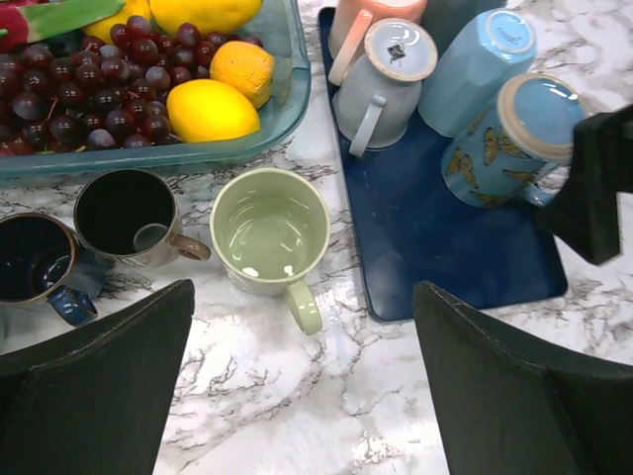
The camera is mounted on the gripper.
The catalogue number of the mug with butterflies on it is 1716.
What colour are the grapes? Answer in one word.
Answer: Purple
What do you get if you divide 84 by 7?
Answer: Twelve
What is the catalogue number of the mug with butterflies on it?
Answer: The catalogue number of the butterfly mug is 1716.
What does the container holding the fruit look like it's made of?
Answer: It looks like it is made of translucent plastic or glass.
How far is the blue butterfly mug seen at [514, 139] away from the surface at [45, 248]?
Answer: 15.2 inches.
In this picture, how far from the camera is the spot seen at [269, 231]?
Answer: 14.5 inches.
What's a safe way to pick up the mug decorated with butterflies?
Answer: Grip it gently by the handle
